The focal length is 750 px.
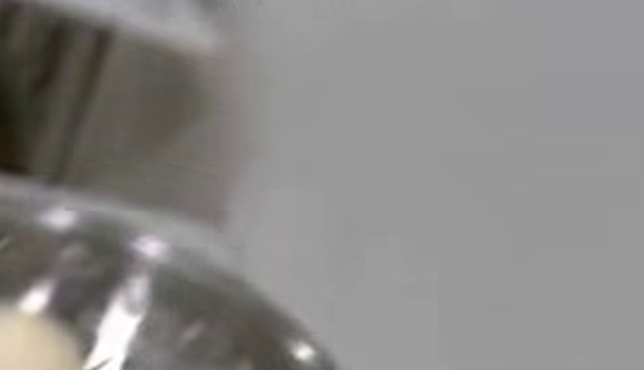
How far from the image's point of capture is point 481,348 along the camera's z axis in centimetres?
56.4

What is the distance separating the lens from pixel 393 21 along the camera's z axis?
30.44 inches

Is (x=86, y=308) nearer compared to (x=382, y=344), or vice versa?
(x=86, y=308)

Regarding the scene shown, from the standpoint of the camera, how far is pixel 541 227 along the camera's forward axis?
543 millimetres

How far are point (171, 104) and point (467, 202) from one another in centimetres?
73.4

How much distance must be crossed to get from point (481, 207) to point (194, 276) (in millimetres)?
259

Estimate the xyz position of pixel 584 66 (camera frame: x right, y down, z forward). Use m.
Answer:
(0.195, -0.088, 0.548)

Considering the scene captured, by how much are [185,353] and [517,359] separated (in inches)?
9.51

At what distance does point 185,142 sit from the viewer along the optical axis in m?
1.17

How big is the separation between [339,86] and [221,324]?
1.425 ft

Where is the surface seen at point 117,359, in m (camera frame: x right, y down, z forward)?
(-0.119, 0.103, 0.441)

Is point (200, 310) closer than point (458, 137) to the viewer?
Yes

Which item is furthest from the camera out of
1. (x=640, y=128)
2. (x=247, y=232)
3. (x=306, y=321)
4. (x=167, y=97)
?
(x=167, y=97)

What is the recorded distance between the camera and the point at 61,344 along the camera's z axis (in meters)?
0.39

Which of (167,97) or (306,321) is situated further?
(167,97)

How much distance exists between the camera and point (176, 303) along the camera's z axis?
453mm

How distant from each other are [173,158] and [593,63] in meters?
0.77

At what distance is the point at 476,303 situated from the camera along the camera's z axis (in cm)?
58.0

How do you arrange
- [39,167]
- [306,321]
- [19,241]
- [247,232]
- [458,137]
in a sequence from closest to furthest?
1. [19,241]
2. [458,137]
3. [306,321]
4. [247,232]
5. [39,167]

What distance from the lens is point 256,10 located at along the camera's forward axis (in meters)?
1.05

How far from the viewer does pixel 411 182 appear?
0.69 m

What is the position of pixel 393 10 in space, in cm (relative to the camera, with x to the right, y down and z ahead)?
(7.5, -17.6, 77.8)

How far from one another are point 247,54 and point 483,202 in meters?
0.54
